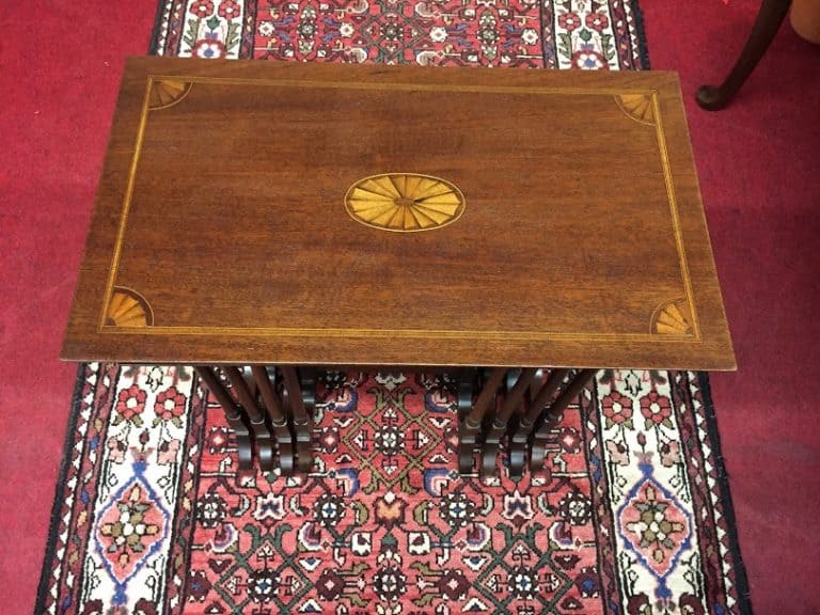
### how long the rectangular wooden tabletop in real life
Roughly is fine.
60 cm

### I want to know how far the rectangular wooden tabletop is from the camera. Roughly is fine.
115 cm

